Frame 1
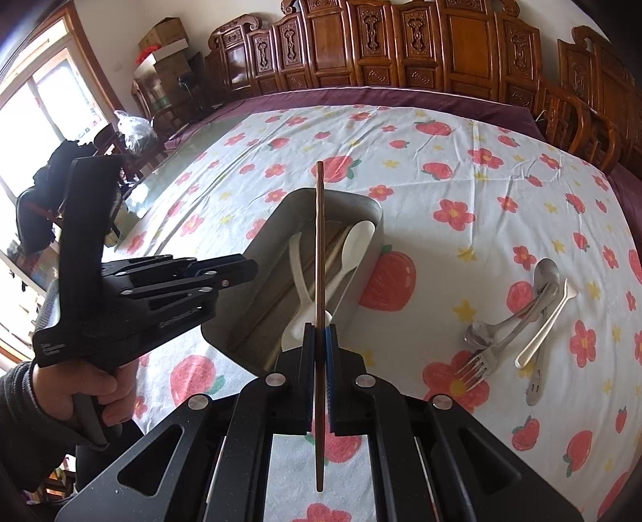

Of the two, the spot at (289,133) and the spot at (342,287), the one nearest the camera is the spot at (342,287).
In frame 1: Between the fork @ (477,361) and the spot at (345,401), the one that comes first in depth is the spot at (345,401).
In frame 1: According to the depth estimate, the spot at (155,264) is 167 mm from the camera.
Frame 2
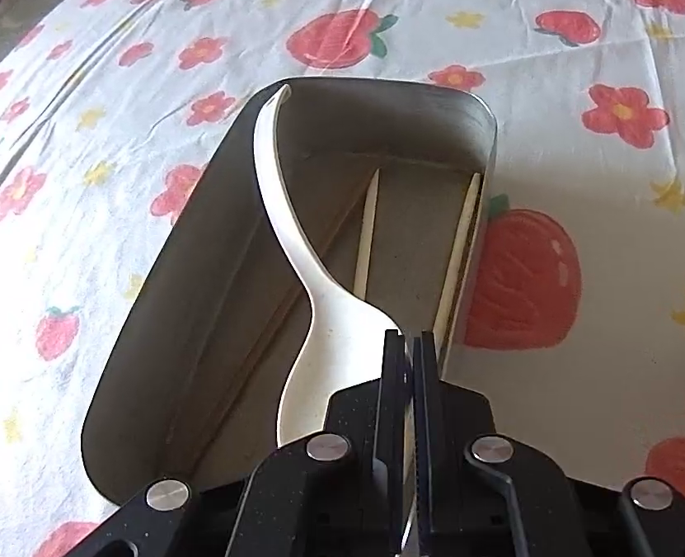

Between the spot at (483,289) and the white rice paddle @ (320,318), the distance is 92 mm.
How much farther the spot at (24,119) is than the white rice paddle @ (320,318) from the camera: 227 mm.
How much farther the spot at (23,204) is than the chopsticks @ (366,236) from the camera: 76 mm.
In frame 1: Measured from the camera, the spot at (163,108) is 1257 mm away.
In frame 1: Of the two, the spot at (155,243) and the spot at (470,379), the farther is the spot at (155,243).
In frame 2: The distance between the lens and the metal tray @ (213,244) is 232 mm.
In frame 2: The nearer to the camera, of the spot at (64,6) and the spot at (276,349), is the spot at (276,349).
